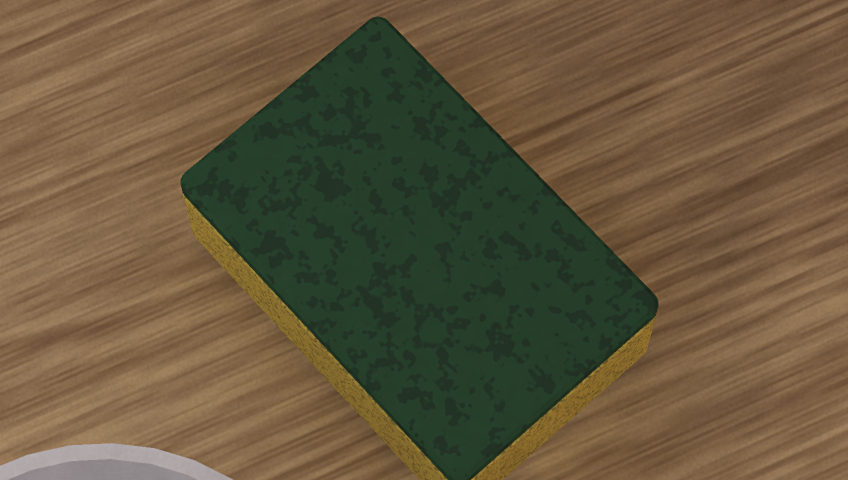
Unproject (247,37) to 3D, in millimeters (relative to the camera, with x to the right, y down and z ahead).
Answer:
(-41, -47, 651)

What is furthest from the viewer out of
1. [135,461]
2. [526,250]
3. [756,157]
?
[756,157]

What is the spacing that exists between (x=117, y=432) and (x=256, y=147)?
0.07m

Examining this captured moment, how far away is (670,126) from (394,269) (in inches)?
3.36

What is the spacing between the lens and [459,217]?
60.0 centimetres

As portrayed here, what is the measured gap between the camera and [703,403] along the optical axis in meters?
0.62

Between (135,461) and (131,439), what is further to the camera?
(131,439)

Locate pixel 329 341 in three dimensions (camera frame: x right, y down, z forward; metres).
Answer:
(-0.020, 0.022, 0.592)

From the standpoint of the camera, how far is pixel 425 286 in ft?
1.95

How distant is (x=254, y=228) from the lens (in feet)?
1.97

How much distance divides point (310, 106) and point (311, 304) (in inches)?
1.78

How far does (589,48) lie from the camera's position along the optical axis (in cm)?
65.0

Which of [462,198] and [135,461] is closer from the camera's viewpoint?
[135,461]

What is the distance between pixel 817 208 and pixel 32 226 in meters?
0.18

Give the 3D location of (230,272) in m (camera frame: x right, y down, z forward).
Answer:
(-0.043, 0.007, 0.628)

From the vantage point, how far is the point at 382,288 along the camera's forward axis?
59.5 centimetres

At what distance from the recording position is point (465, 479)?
58.3 centimetres

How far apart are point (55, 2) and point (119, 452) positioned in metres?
0.17

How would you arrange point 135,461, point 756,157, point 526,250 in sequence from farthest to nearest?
point 756,157 → point 526,250 → point 135,461

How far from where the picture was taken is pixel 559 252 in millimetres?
598

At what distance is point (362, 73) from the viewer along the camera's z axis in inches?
24.05

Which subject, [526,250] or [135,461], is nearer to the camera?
[135,461]
